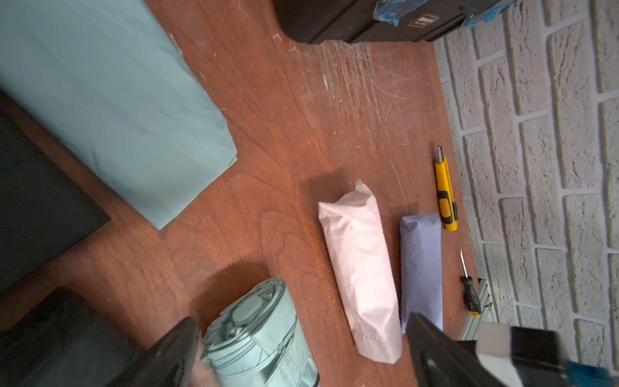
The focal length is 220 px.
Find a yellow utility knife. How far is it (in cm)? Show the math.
Location: (448, 207)
Edge pixels: (437, 148), (452, 231)
Span in pixels = √((452 - 437)² + (231 - 148)²) = 84 px
Actual span ≈ 15.0 cm
Depth = focal length · actual span / span in pixels = 220 · 15.0 / 84 = 39.3 cm
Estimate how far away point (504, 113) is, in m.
0.425
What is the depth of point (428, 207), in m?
0.387
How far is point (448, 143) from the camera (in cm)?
45.4
